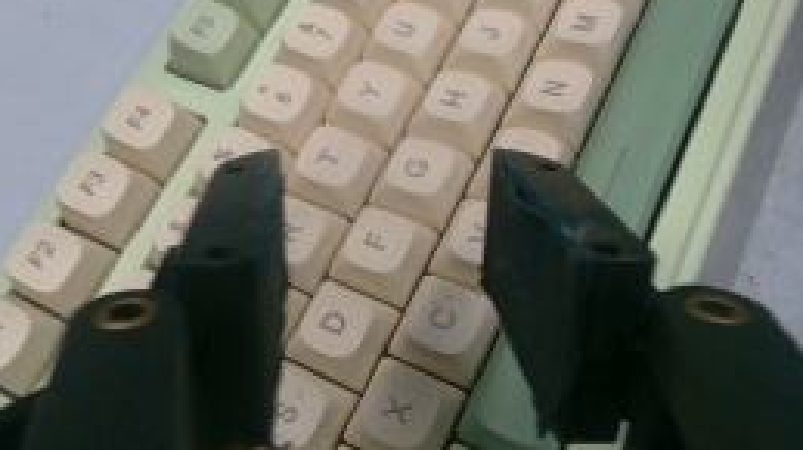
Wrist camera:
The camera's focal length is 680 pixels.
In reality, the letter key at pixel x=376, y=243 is 0.016 metres wide.
